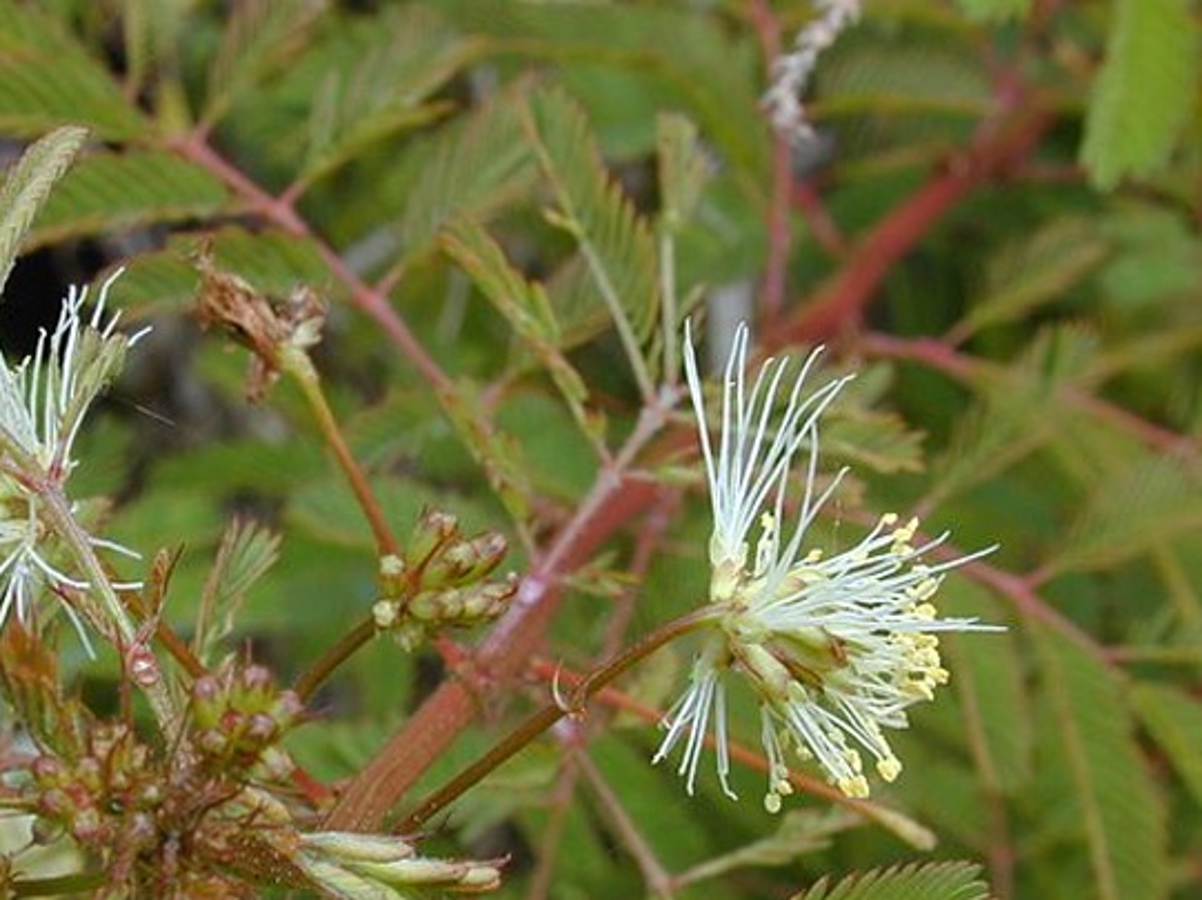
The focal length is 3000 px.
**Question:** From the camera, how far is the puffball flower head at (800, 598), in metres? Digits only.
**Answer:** 0.186

